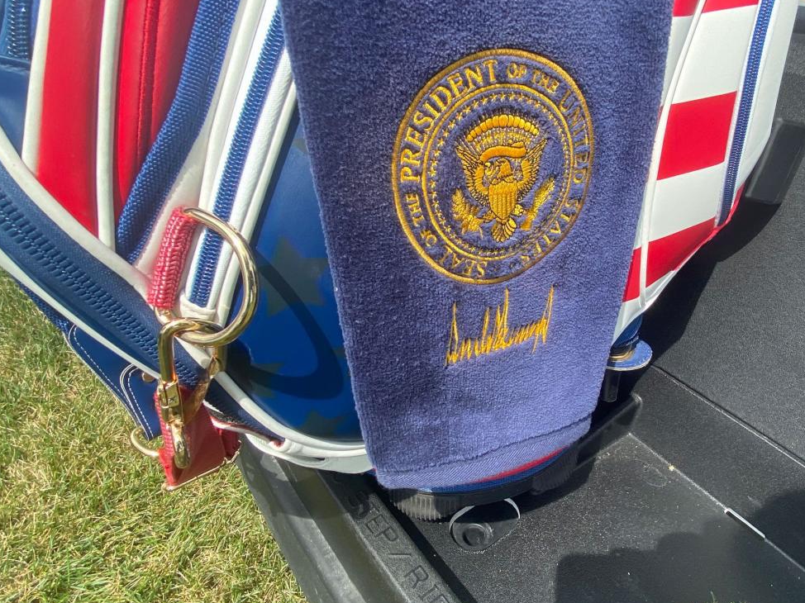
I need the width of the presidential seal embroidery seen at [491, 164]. about 0.09 metres
